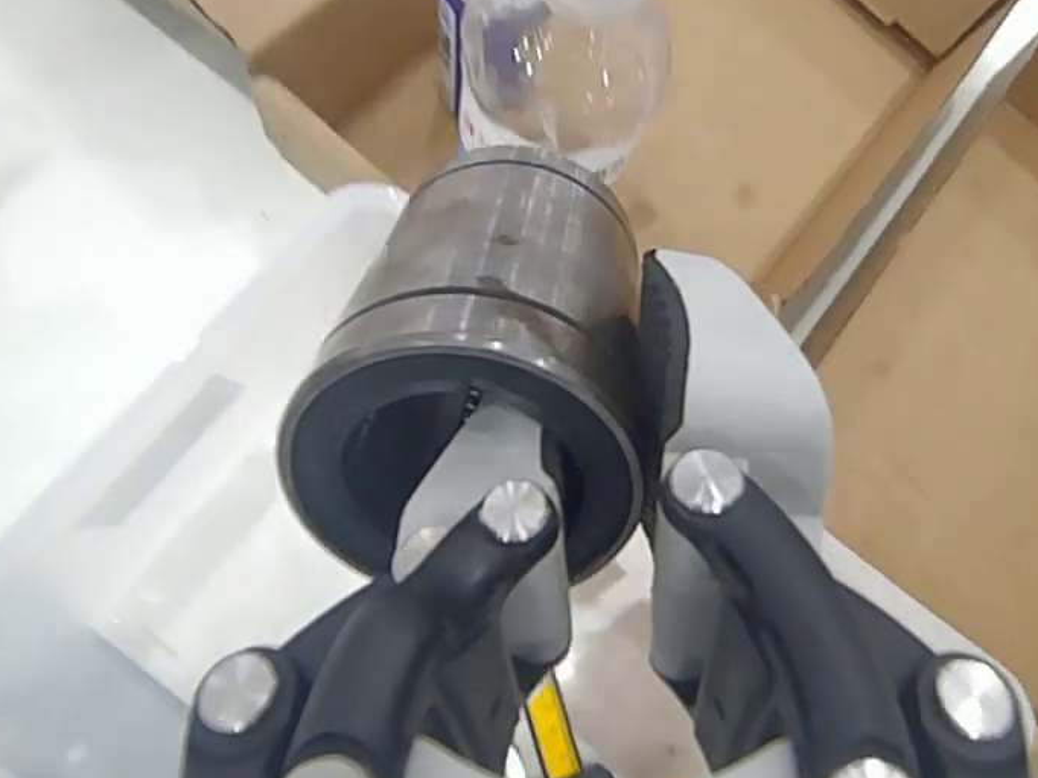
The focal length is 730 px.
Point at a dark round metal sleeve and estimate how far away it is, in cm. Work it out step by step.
Location: (472, 358)
Edge pixels: (316, 359), (643, 366)
Apparent size = √((643 − 316)² + (366 − 359)²) = 327 px
Actual size ≈ 5.0 cm
Distance from the camera = focal length × actual size / apparent size = 730 × 5.0 / 327 = 11.2 cm
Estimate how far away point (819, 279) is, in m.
0.303
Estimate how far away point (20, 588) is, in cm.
20.1
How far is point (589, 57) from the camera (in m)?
0.207
